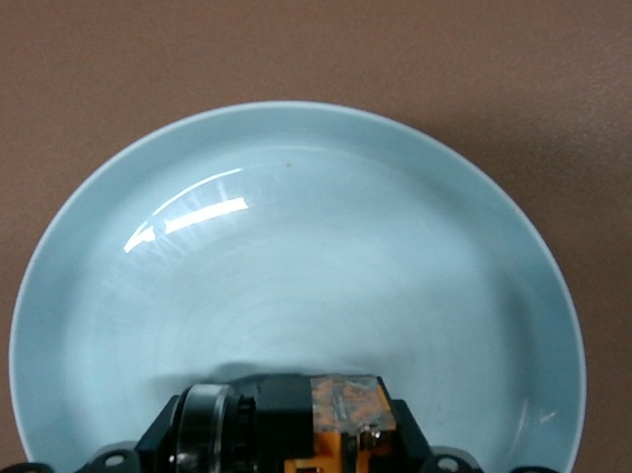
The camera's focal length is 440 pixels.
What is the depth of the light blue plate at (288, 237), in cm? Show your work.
True size ≈ 16.9 cm
Opposite edges: (21, 285), (568, 292)
Size in the image = sqrt((568 - 21)^2 + (292 - 285)^2) = 547 px
Distance = focal length * true size / size in the image = 440 * 16.9 / 547 = 13.6 cm
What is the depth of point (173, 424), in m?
0.135
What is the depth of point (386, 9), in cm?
13.6
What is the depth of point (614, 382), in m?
0.151
